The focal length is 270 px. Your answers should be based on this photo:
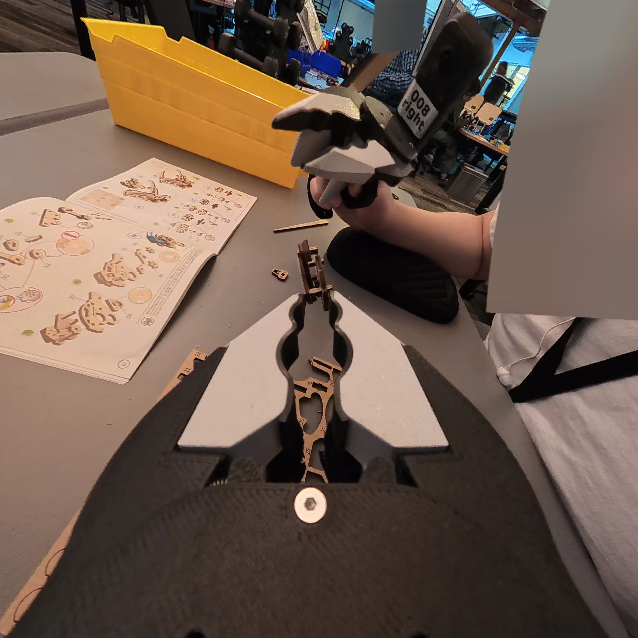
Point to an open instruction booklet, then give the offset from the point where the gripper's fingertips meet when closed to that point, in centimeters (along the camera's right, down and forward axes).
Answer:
[103, 262], offset (-16.3, -2.8, 5.0)

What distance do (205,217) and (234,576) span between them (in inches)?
12.94

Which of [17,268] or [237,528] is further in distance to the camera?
[17,268]

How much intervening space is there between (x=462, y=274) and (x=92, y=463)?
0.444 meters

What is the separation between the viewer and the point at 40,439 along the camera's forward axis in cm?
13.4

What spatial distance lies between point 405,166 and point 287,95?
400 mm

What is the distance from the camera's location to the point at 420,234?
35.4 cm

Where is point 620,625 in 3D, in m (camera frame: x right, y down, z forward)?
(0.191, 0.193, 0.169)

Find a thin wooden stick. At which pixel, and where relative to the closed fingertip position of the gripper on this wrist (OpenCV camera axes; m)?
[300, 226], offset (-0.025, -0.112, 0.213)

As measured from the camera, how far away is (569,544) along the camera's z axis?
195 mm

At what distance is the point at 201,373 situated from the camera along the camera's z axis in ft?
0.277

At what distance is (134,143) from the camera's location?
368mm

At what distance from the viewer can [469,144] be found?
13.049 ft

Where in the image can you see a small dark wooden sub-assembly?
[310, 272]

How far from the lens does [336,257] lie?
12.81 inches

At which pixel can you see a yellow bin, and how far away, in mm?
(193, 100), 354 mm

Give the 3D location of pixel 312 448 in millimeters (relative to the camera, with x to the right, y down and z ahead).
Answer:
(-4, 86, 177)

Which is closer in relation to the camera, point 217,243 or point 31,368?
point 31,368

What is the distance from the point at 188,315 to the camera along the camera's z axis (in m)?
0.213

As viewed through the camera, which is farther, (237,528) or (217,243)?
(217,243)

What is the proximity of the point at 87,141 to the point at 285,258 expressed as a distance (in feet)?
0.946
